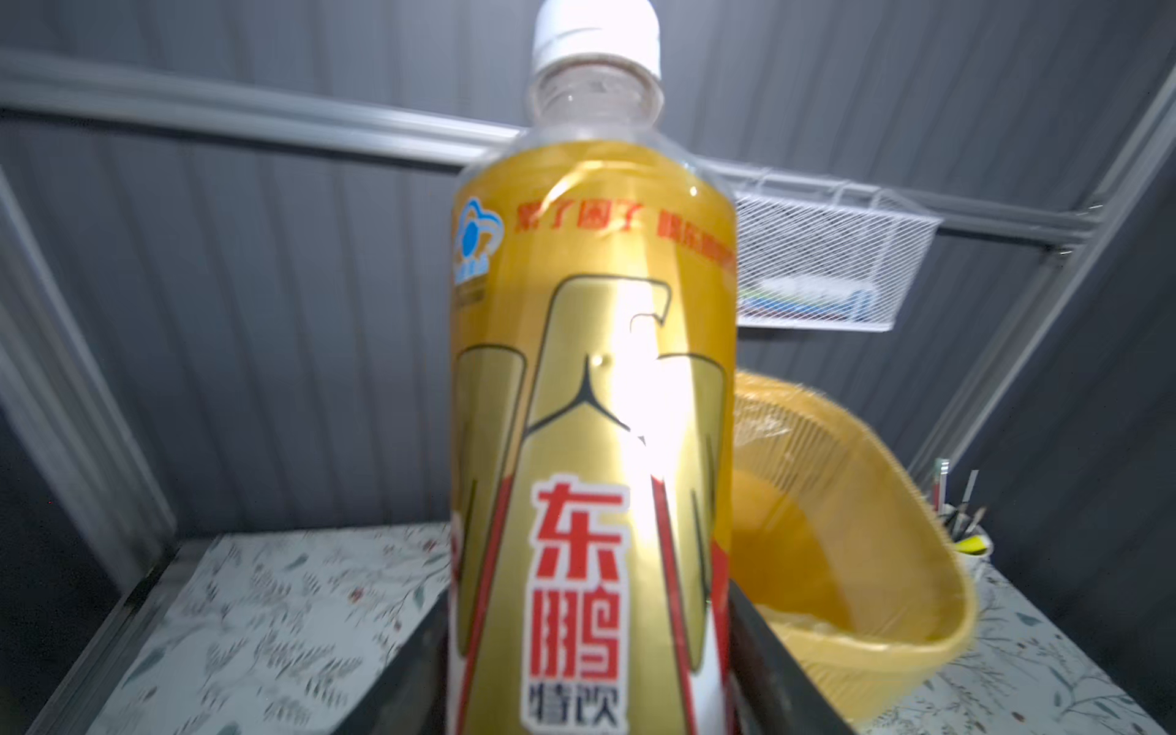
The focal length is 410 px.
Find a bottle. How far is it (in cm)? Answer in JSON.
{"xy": [594, 320], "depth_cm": 6.4}
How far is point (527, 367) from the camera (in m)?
0.064
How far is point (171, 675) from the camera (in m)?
0.397
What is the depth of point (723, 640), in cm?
6.5
